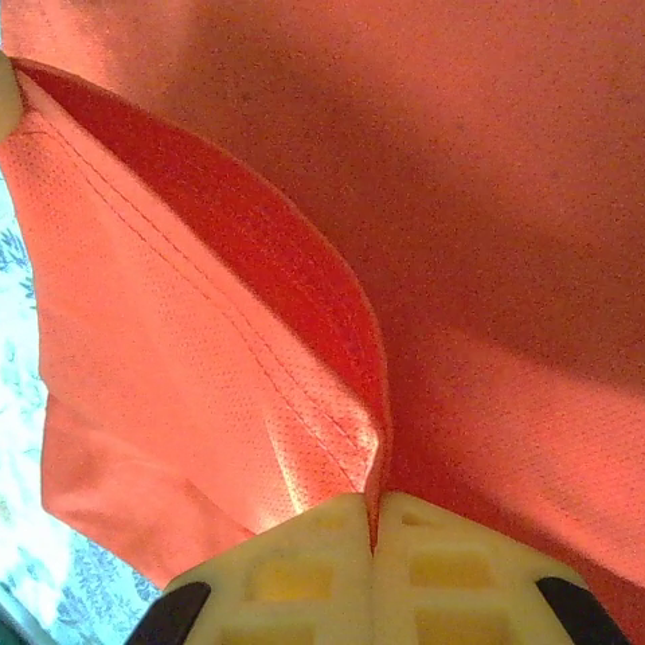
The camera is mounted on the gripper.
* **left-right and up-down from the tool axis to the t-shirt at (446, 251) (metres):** right 0.019; up 0.033
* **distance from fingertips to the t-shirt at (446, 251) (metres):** 0.066
